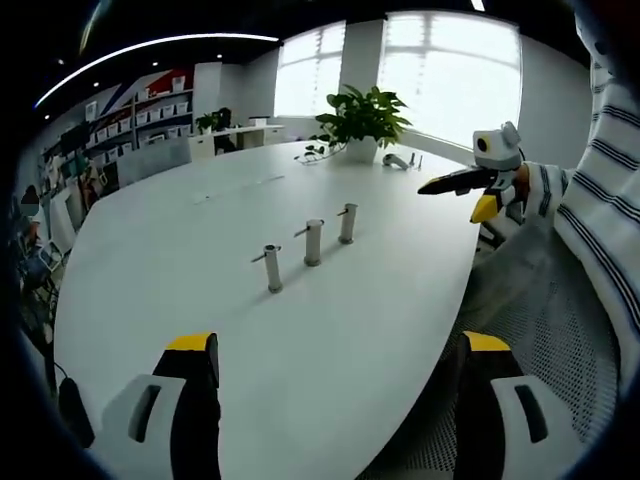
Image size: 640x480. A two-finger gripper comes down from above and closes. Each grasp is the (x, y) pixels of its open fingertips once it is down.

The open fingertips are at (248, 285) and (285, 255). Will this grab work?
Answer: Yes

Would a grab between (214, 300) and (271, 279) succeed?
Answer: No

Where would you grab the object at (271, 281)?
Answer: [[246, 277], [289, 263]]

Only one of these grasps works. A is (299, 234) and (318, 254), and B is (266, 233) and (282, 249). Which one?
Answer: A

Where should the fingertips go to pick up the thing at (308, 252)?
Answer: [[293, 240], [333, 243]]

